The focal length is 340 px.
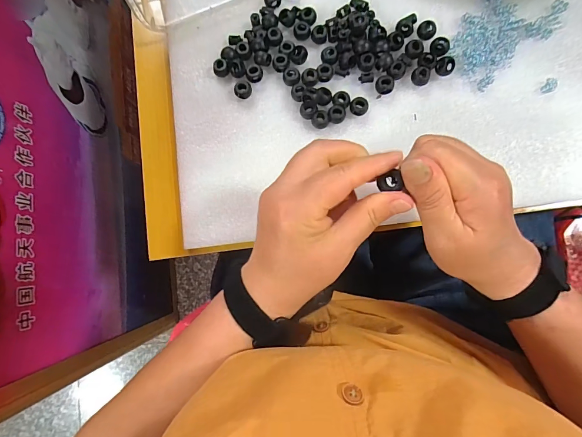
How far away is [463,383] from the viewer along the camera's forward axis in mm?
213

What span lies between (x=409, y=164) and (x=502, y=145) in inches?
7.19

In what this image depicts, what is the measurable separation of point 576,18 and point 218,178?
0.381m

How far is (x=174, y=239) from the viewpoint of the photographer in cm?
35.9

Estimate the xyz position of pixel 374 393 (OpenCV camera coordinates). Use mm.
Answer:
(51, 108, 215)

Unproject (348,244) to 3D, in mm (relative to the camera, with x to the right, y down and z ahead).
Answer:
(39, 18, 236)

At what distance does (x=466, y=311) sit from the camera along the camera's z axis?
38.0cm

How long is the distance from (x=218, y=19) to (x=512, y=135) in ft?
1.063

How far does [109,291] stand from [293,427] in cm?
47.9

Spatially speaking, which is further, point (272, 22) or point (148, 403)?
point (272, 22)

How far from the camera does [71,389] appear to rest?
2.719 ft

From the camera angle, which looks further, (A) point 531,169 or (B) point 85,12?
(B) point 85,12

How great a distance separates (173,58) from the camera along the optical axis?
36.7 centimetres

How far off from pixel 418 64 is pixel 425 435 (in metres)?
0.316

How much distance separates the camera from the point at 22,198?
0.404m

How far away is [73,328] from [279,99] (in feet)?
1.348

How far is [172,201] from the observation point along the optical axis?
364 millimetres

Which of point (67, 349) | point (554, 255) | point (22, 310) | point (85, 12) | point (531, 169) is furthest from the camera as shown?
point (85, 12)

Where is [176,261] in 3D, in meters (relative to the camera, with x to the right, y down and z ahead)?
(-0.279, 0.105, 0.826)

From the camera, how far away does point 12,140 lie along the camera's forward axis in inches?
15.65

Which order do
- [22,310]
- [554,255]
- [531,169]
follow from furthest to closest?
[22,310], [531,169], [554,255]

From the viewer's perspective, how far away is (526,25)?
34.7cm

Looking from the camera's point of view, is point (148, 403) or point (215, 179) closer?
point (148, 403)
